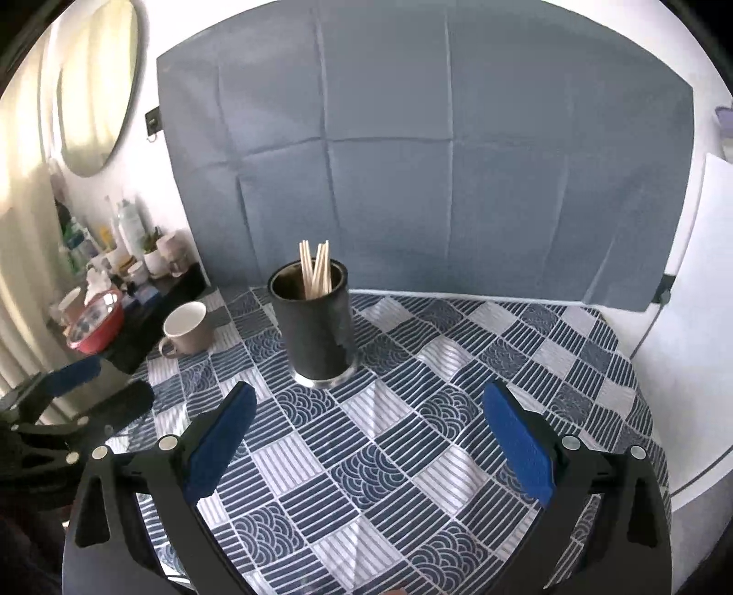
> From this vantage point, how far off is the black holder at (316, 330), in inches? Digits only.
14.0
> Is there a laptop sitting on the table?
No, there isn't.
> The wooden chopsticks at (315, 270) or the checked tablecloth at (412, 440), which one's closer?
checked tablecloth
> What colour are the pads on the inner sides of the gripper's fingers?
The pads are blue.
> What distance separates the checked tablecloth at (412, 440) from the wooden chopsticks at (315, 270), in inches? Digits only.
10.7
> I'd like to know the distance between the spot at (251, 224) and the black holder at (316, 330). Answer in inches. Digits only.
12.9
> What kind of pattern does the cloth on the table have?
It has a patchwork of diamond-like squares filled with stripes and wave-like arcs.
